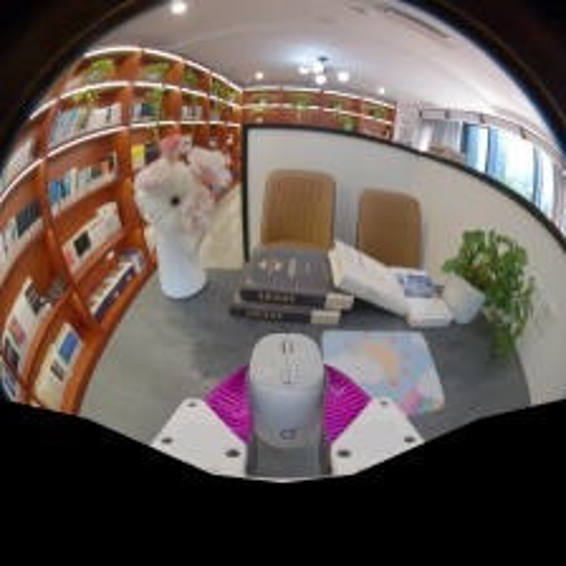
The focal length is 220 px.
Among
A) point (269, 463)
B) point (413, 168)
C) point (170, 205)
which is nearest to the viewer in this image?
point (269, 463)

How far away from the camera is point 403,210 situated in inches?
39.39

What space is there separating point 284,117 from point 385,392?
467.6 cm

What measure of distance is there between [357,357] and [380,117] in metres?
4.690

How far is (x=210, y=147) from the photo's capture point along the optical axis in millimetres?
2905

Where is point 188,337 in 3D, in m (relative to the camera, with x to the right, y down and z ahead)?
(-0.198, 0.114, 0.421)

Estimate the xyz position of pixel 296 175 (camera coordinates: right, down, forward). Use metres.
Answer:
(0.077, -0.618, 1.175)

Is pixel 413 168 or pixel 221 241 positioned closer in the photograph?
pixel 413 168

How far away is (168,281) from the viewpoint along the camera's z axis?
19.24 inches

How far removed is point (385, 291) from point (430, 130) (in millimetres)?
4370

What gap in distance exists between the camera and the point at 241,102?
328.6 cm

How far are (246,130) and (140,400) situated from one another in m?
1.417

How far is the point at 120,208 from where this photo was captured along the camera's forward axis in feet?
4.575

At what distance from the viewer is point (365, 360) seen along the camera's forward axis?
395mm

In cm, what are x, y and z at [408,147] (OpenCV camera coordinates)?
(80.2, -86.7, 104.9)

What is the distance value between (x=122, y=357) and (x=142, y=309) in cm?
14.7

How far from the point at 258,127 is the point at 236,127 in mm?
3578

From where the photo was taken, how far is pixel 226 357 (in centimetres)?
39.1

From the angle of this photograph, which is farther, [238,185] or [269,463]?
[238,185]

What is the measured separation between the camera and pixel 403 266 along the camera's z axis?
43.55 inches

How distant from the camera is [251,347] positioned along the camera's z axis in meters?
0.414

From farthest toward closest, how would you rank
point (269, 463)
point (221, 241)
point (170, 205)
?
point (221, 241)
point (170, 205)
point (269, 463)
